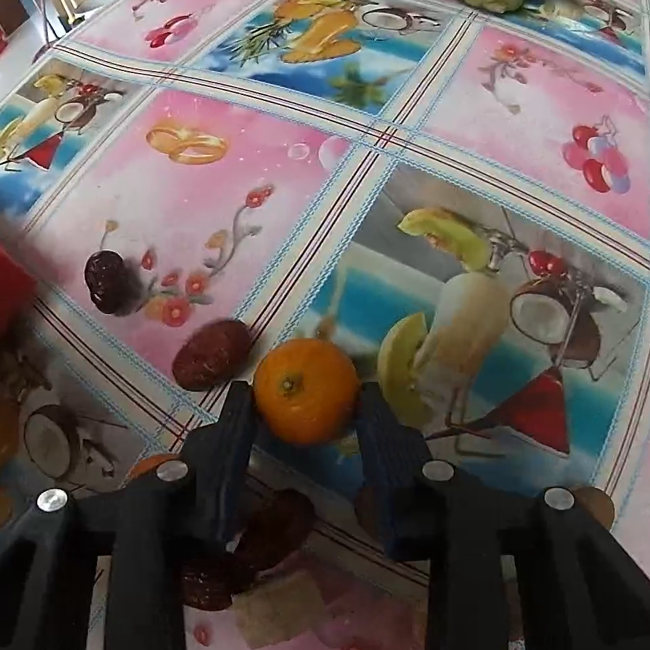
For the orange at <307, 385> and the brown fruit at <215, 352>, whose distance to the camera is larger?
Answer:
the brown fruit
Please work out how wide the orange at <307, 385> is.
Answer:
roughly 0.029 m
